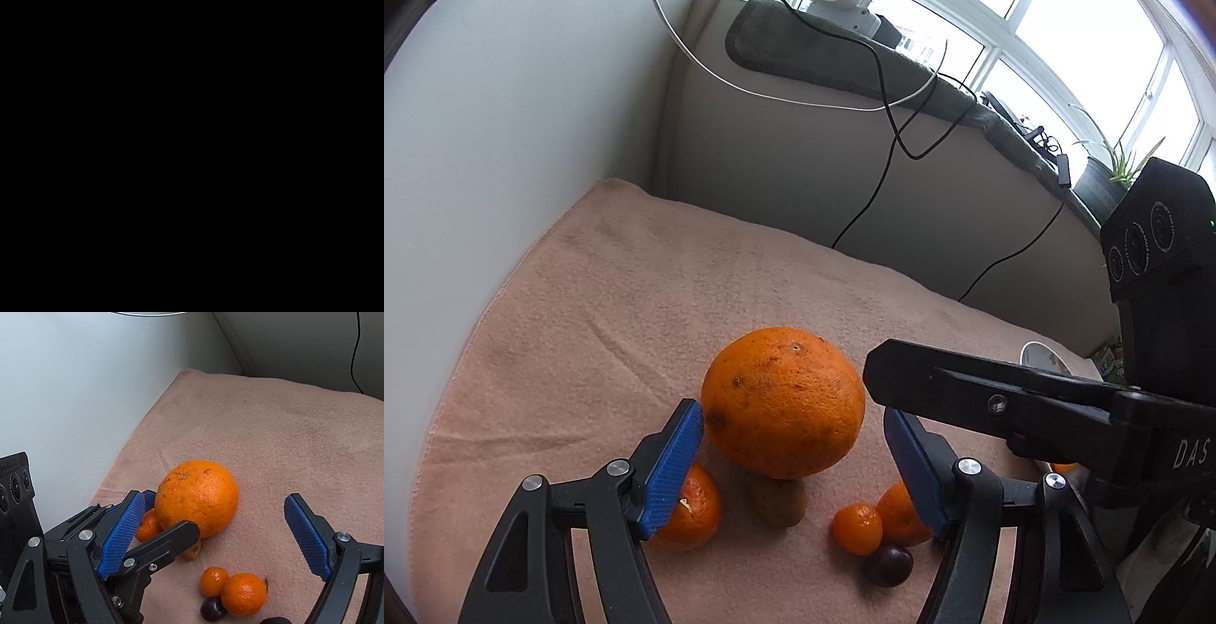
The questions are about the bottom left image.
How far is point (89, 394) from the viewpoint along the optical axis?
9.11 inches

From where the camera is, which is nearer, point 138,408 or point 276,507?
point 276,507

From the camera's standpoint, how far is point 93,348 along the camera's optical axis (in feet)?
0.68

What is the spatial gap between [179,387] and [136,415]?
8.0 centimetres

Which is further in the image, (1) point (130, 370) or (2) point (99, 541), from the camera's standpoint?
(1) point (130, 370)

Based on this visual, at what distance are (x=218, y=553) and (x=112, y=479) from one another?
0.19 metres

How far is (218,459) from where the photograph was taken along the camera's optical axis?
20.8cm

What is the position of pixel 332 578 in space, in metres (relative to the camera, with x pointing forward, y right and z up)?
(0.049, 0.046, -0.041)

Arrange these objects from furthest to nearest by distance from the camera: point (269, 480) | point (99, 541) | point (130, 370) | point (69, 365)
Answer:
point (130, 370) → point (69, 365) → point (269, 480) → point (99, 541)

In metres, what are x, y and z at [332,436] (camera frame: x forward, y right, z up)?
(0.146, 0.125, 0.025)

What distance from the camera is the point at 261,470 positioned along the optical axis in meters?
0.18

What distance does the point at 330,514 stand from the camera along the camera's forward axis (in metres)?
0.13

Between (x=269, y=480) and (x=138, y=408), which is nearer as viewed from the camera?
(x=269, y=480)

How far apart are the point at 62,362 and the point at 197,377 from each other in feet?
0.66

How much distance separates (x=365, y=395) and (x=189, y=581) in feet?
0.83

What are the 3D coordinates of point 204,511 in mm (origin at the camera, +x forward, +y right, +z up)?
(141, 9, -31)

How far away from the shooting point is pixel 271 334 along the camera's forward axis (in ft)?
0.90

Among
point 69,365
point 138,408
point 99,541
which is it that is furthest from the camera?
point 138,408

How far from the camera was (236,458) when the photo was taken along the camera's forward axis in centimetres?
19.7

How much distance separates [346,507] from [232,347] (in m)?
0.39

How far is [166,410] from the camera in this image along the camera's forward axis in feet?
0.95

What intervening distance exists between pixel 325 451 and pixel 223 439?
108 mm

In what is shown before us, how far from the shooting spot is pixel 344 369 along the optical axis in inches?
9.04
